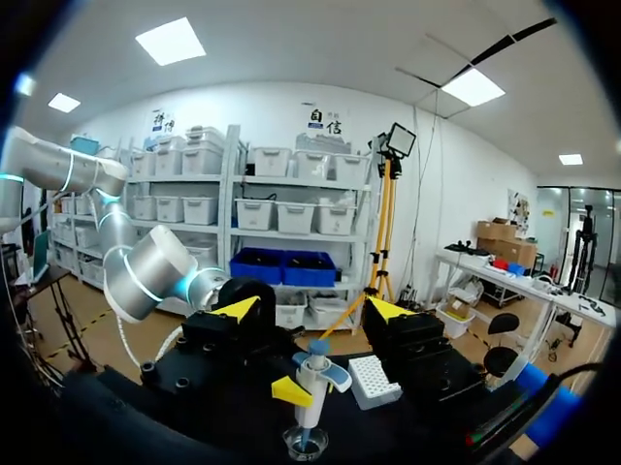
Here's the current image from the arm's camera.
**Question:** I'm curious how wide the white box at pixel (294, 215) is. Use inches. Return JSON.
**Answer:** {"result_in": 9.6}

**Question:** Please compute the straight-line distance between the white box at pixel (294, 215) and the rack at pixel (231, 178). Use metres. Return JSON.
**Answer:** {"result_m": 0.579}

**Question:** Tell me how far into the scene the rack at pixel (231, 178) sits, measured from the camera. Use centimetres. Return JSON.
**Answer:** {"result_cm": 147.3}

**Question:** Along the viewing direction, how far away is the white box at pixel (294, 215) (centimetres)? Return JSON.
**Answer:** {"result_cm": 149.5}

